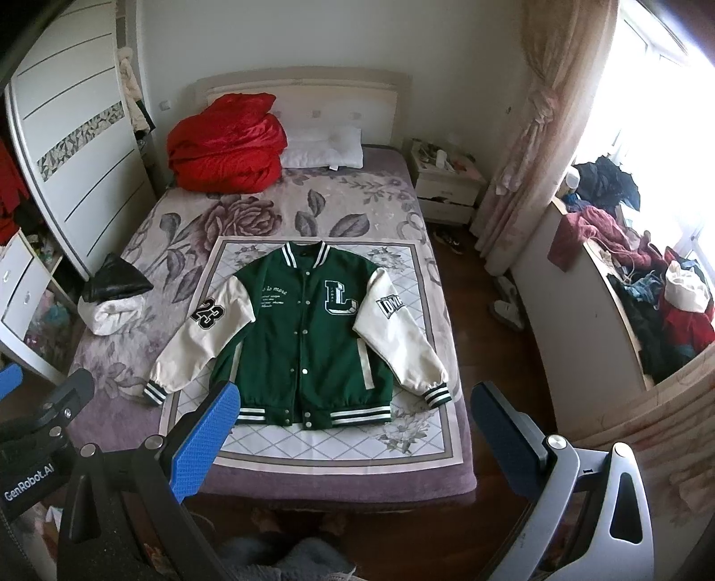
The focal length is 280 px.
Q: What depth would a depth sensor at the camera report for the point at (200, 335)? (in m) No need to be exact. Digits only.
A: 0.78
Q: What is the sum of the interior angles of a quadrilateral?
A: 360 degrees
Q: How far back is the point at (490, 292) relative to the point at (344, 212), as seen by the camera? (in m) No need to be exact. Digits only.
A: 0.37
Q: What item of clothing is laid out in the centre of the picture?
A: It is a green varsity jacket with cream-coloured sleeves.
Q: Tell which is farther away: the point at (145, 286) or the pale floral mat at pixel (312, 442).
A: point at (145, 286)
Q: farther from camera: the nightstand at pixel (447, 178) than the green varsity jacket at pixel (308, 339)? (Y/N)
A: Y
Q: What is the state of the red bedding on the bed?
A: Bundled into a heap
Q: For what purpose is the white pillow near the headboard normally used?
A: It is normally used to support the head while a person sleeps or rests.
